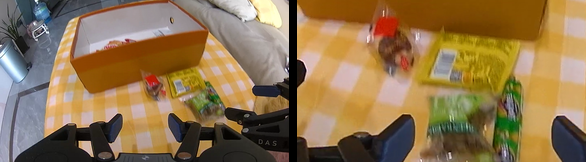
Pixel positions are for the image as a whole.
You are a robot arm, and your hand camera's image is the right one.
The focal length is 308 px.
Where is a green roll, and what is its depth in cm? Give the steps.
Pixel: (509, 124)
Edges: (494, 124), (522, 127)
Apparent span = sqrt((522 - 494)^2 + (127 - 124)^2) = 28 px
Actual span ≈ 2.3 cm
Depth = focal length * actual span / apparent span = 308 * 2.3 / 28 = 25.3 cm
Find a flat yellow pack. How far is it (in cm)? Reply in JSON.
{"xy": [471, 61], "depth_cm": 29.1}
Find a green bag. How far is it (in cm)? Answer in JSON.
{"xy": [458, 128], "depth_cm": 22.7}
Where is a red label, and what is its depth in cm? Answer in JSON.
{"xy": [393, 45], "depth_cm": 28.1}
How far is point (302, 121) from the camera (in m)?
0.26
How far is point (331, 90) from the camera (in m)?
0.28
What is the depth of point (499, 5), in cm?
29.5
